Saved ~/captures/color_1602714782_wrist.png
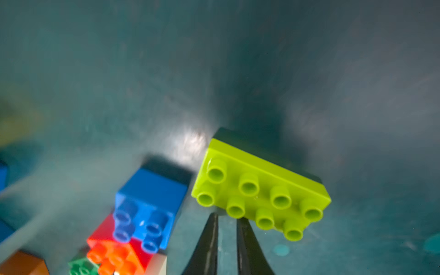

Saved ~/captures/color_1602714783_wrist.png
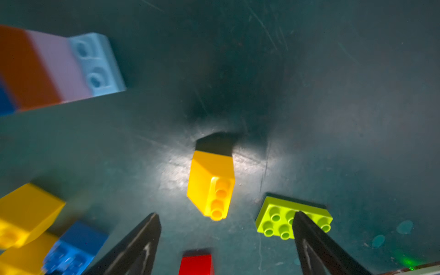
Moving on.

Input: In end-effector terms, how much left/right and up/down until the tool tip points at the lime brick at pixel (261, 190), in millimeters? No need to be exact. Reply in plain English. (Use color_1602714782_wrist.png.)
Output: Before approaching the lime brick at pixel (261, 190), the arm must first move 18 millimeters to the right and 34 millimeters up.
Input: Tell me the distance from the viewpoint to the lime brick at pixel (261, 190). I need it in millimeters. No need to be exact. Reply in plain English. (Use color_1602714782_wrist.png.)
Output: Looking through the camera, the lime brick at pixel (261, 190) is about 72 millimeters away.
